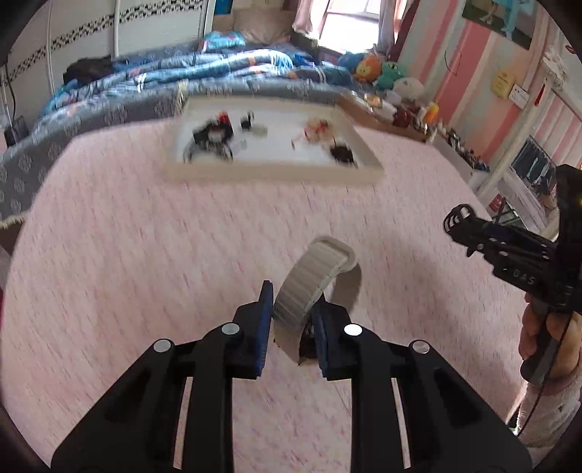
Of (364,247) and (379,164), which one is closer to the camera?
(364,247)

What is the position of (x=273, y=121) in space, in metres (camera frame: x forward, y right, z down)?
(0.415, -0.035, -0.224)

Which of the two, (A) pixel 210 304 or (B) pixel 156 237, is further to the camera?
(B) pixel 156 237

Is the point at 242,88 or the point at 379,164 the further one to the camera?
the point at 242,88

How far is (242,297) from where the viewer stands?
203 millimetres

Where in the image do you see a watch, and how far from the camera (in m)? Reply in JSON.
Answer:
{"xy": [313, 287], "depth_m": 0.099}

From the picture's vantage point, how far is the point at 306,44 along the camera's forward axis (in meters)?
1.51

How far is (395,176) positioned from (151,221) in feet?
1.37

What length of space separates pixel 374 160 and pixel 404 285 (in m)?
0.22

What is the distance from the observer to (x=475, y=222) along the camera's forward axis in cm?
17.3

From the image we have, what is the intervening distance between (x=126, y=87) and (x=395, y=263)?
1.49 m

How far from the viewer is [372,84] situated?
1.05 m

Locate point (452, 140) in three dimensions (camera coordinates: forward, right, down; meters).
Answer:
(0.646, 0.621, -0.354)

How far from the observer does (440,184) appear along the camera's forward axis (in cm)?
44.0

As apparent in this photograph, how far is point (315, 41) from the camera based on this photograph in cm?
143.9

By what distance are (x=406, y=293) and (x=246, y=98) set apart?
0.45 m

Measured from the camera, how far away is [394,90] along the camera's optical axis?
92.5 cm

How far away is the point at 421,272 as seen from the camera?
26.8cm
